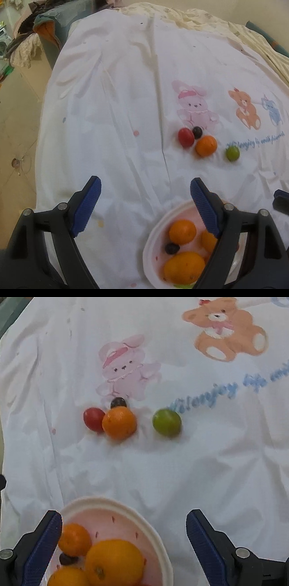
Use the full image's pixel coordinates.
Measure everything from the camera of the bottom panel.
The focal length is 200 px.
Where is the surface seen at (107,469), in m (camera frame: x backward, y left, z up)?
(-0.261, 0.049, -0.037)

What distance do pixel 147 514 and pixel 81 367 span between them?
0.938 ft

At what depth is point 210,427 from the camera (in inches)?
8.36

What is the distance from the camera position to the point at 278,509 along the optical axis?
0.496 ft

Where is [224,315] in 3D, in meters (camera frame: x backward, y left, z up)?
(-0.242, -0.122, 0.188)

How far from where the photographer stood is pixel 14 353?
1.428 ft

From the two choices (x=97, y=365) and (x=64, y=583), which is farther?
(x=97, y=365)

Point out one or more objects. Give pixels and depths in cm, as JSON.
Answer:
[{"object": "green fruit", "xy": [167, 422], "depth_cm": 22.3}, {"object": "dark grape", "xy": [67, 559], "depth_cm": 21.8}]

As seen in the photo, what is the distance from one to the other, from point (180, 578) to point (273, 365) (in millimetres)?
259

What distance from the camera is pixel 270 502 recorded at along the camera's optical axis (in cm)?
15.8

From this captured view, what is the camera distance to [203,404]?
0.224m

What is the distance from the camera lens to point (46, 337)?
0.476 m

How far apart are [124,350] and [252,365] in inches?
8.21

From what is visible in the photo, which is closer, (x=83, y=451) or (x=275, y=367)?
(x=275, y=367)

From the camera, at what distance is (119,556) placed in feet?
0.563

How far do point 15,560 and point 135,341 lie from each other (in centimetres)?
34.0

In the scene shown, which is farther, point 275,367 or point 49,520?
point 275,367

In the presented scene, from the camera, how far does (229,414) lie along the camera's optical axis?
0.674 ft
